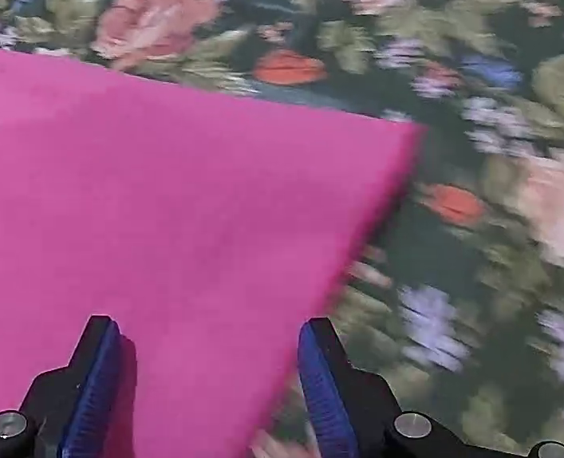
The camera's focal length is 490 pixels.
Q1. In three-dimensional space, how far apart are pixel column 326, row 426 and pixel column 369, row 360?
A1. 5.6 cm

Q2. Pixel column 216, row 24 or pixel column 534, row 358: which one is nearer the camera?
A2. pixel column 534, row 358

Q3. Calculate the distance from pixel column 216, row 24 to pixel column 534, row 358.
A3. 19.8 cm

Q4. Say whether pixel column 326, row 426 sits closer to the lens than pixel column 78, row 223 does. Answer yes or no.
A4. yes

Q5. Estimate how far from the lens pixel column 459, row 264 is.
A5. 16.9 cm

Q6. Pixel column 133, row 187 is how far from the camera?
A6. 14.1 cm

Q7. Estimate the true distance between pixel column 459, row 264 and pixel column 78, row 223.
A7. 12.9 cm

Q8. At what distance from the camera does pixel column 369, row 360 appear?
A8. 14.8 cm

